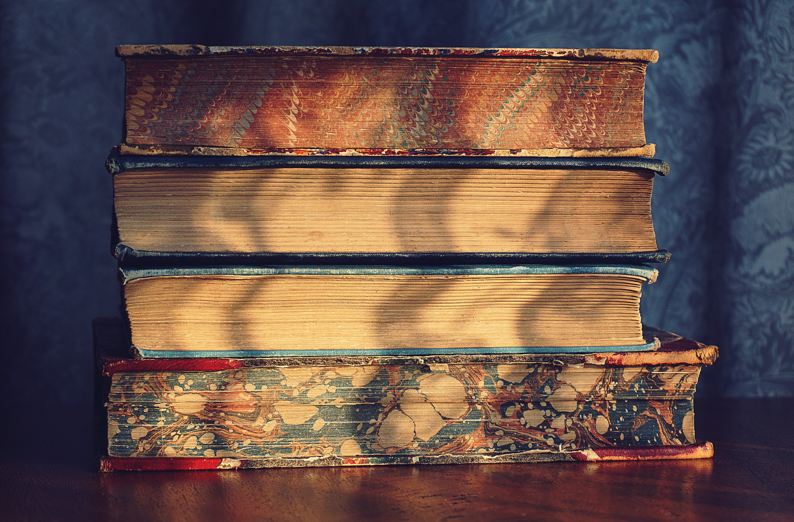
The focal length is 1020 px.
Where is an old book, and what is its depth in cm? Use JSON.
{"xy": [394, 409], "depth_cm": 37.1}
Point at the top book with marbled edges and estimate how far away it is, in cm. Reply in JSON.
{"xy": [382, 101], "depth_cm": 37.5}
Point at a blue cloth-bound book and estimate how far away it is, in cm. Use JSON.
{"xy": [385, 210], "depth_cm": 37.5}
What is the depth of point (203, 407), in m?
0.362
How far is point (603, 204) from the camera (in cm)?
38.5
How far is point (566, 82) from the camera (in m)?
0.382
